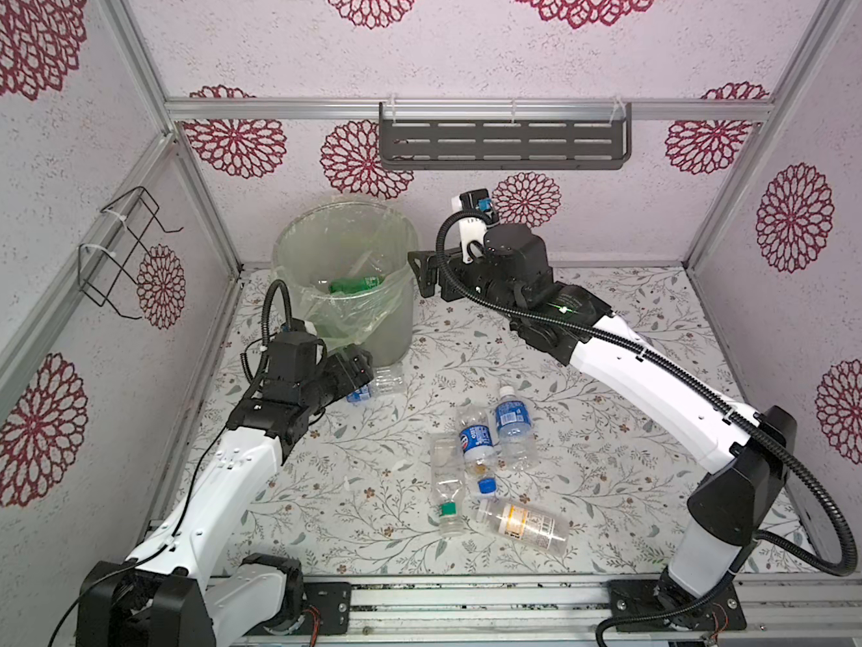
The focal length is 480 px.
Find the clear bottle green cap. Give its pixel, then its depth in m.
(444, 451), 0.914 m
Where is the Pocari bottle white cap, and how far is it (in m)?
(514, 434), 0.878 m
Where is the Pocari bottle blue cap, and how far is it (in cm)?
(475, 431), 88.8 cm
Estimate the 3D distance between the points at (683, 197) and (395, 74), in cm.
71.3
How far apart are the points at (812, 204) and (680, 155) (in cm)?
27.4
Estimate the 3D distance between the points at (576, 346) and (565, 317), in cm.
3.4
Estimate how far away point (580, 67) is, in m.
0.903
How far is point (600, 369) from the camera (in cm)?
52.0
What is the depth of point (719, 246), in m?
1.189
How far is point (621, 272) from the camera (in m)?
1.232
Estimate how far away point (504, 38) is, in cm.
86.4
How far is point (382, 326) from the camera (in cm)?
87.5
